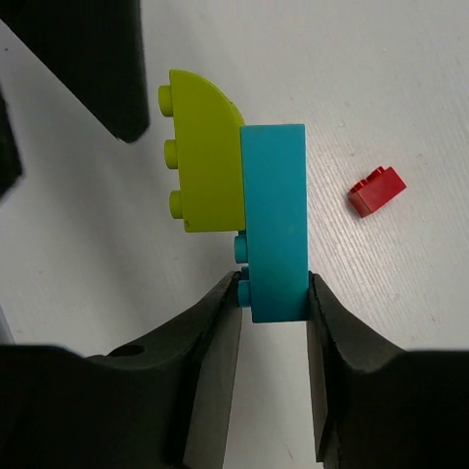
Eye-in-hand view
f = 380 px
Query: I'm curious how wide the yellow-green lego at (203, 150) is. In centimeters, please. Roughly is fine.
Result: 2 cm
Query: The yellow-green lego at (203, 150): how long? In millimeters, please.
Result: 45 mm
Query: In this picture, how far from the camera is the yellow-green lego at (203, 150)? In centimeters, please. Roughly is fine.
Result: 11 cm
